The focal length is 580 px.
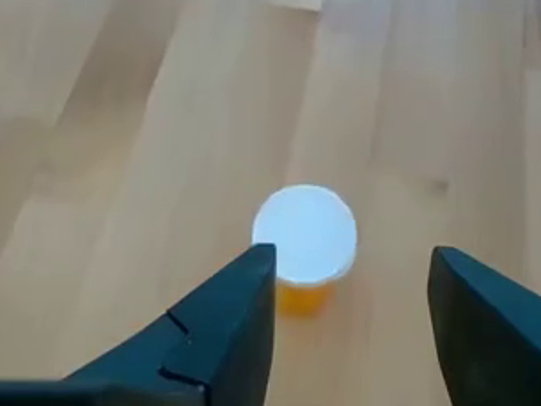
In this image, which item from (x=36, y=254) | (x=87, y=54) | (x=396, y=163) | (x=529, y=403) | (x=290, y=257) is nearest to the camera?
(x=529, y=403)

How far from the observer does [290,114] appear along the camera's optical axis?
0.36 m

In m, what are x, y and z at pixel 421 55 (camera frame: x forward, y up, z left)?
(0.379, 0.100, -0.102)

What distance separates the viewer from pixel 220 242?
12.61 inches

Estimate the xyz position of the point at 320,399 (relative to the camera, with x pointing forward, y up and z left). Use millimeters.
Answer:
(285, -96, -25)

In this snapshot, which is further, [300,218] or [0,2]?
[0,2]

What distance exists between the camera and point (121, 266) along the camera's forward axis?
31.3cm

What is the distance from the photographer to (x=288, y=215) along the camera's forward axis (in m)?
0.26

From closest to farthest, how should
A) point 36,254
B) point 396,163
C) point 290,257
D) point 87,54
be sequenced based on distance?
point 290,257 → point 36,254 → point 396,163 → point 87,54

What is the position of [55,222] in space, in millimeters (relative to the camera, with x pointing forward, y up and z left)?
(324, -10, 118)

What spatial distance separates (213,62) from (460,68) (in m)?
0.16

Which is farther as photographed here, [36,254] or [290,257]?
[36,254]

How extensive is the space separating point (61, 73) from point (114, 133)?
0.06m

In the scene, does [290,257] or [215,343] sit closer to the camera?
[215,343]

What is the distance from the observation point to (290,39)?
15.10 inches

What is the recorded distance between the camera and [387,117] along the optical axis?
35.7cm

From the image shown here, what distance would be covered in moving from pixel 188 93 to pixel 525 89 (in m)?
0.22

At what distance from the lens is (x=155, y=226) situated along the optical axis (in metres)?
0.32

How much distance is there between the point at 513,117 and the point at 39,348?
30.6 cm

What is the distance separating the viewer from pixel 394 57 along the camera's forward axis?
1.240ft

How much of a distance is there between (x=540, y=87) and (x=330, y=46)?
14.3cm

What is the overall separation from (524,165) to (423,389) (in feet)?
0.50

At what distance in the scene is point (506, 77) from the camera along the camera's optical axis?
373 millimetres
